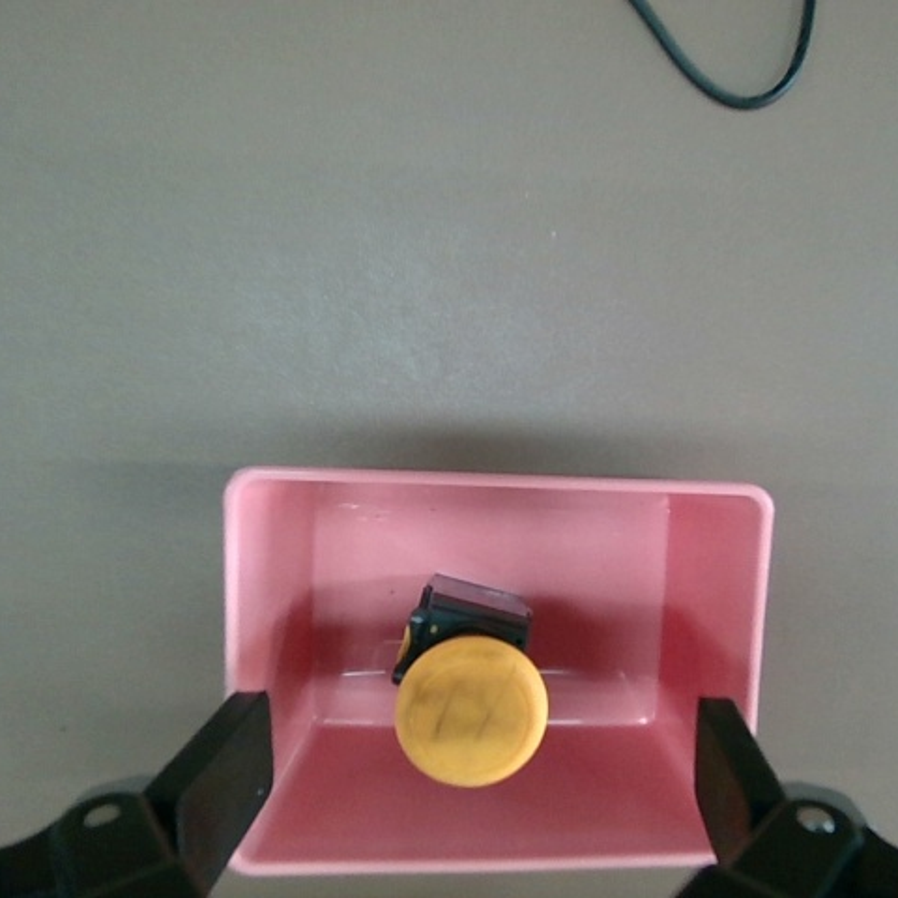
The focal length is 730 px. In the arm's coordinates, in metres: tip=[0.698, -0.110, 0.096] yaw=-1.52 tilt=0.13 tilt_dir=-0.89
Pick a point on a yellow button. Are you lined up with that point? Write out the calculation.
Yellow button: pixel (472, 702)
Spot straight below the gripper: (487, 687)
Offset right in the picture ≈ -0.004 m
Offset up in the picture ≈ -0.004 m
Picture right, in the arm's axes = (cos(yaw), sin(yaw)) = (cos(-1.52), sin(-1.52)) = (0.051, -0.999)
Picture up, in the arm's axes = (-sin(yaw), cos(yaw)) = (0.999, 0.051)
Move = offset right × picture right + offset up × picture up = -0.004 × (0.051, -0.999) + (-0.004) × (0.999, 0.051) = (-0.004, 0.004) m
Target = tip + move = (0.698, -0.110) + (-0.004, 0.004) = (0.694, -0.106) m
Length of the move = √((-0.004)² + 0.004²) = 0.006 m
Lined up (within 0.02 m)? 0.006 < 0.02, so yes
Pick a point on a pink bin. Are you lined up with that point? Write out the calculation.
Pink bin: pixel (638, 575)
Spot straight below the gripper: (487, 687)
Offset right in the picture ≈ 0.059 m
Offset up in the picture ≈ 0.010 m
Picture right, in the arm's axes = (cos(yaw), sin(yaw)) = (cos(-1.52), sin(-1.52)) = (0.051, -0.999)
Picture up, in the arm's axes = (-sin(yaw), cos(yaw)) = (0.999, 0.051)
Move = offset right × picture right + offset up × picture up = 0.059 × (0.051, -0.999) + 0.010 × (0.999, 0.051) = (0.013, -0.058) m
Target = tip + move = (0.698, -0.110) + (0.013, -0.058) = (0.711, -0.168) m
Length of the move = √(0.013² + (-0.058)²) = 0.059 m
Lined up (within 0.02 m)? 0.059 ≥ 0.02, so no
